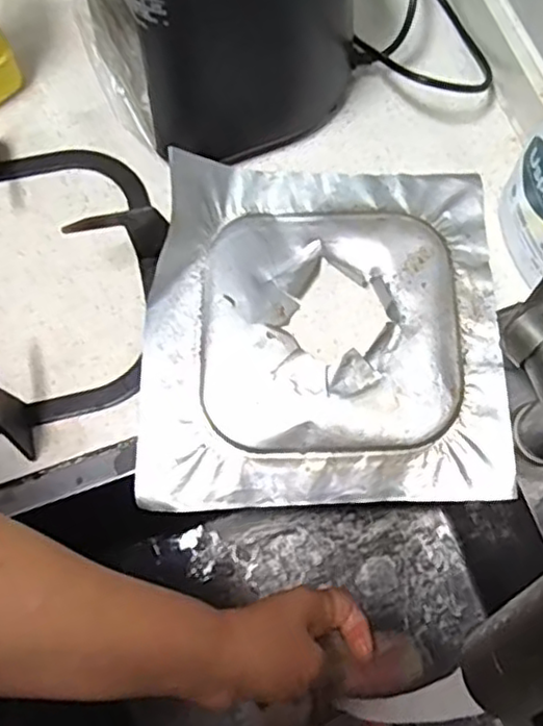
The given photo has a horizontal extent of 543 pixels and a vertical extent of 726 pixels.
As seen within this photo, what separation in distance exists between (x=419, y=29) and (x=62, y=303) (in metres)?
0.39

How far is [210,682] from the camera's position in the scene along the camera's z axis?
1.338 feet

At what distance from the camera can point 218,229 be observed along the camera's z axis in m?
0.54

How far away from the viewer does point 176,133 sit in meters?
0.54

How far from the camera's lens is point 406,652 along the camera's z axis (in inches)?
19.51

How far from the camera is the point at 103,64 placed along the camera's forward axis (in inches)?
21.78

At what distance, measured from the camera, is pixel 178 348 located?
20.41 inches

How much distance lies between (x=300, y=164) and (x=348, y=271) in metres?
0.10

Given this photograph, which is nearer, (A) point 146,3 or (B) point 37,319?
(A) point 146,3

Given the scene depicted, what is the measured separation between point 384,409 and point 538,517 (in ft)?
0.42

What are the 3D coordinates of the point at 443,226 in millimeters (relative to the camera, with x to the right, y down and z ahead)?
(138, -109, 543)

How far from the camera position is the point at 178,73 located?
48.1 cm

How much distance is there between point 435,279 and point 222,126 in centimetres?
20.6

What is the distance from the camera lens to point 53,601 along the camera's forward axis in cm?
35.1

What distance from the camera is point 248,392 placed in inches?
19.77

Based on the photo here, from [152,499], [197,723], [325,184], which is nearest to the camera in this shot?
[152,499]

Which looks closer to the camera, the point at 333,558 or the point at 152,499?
the point at 152,499

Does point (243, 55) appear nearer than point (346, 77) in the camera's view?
Yes

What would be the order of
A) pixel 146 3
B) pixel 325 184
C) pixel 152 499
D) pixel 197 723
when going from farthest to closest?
pixel 197 723
pixel 325 184
pixel 152 499
pixel 146 3

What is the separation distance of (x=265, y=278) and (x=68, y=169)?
0.19 meters

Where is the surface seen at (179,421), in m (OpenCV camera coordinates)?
(-0.063, 0.041, 0.504)

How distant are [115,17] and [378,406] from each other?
0.33 m

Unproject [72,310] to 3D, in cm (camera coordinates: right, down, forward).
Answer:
(-14.6, -3.9, 53.7)
